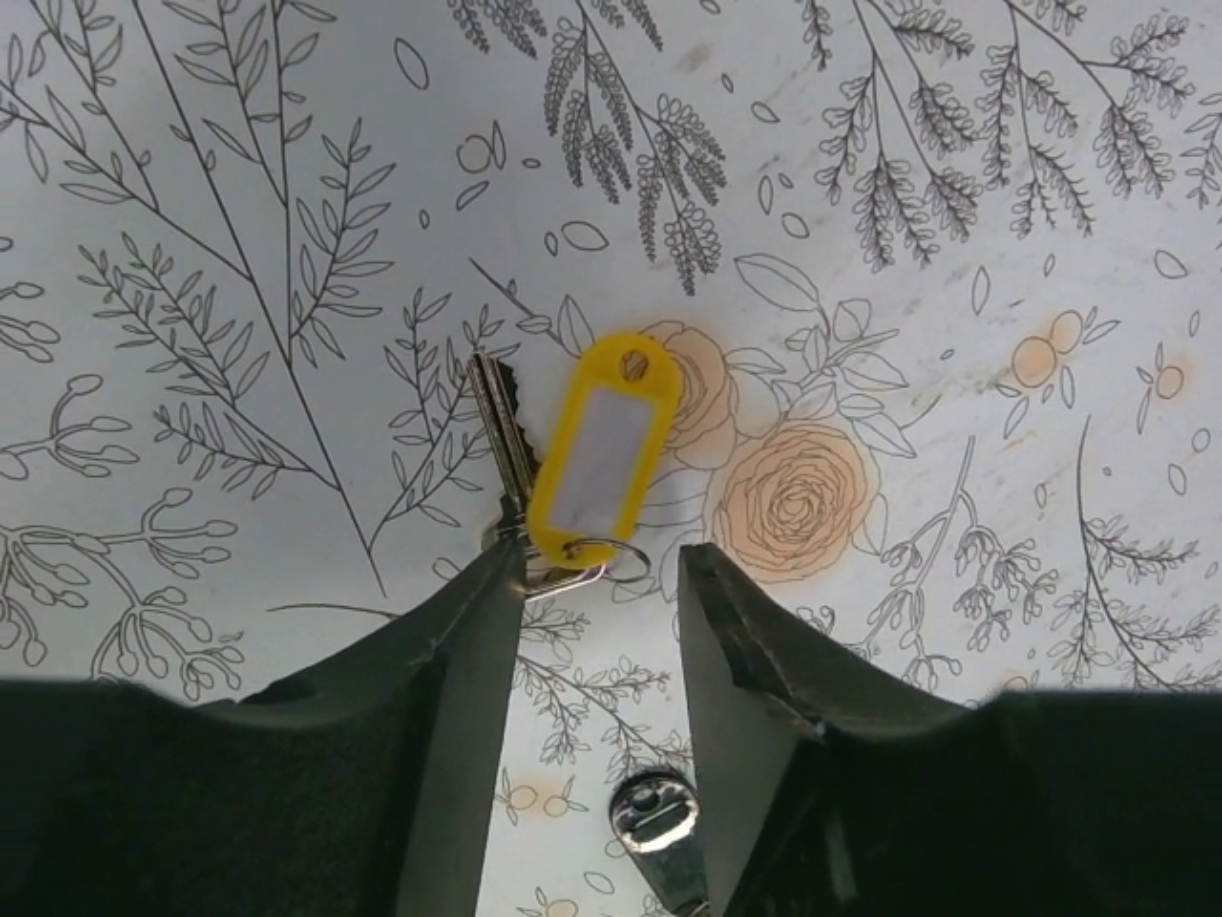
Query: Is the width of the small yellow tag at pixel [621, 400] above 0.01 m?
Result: yes
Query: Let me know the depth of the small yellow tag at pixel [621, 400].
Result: 146 mm
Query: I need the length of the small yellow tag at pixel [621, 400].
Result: 49 mm
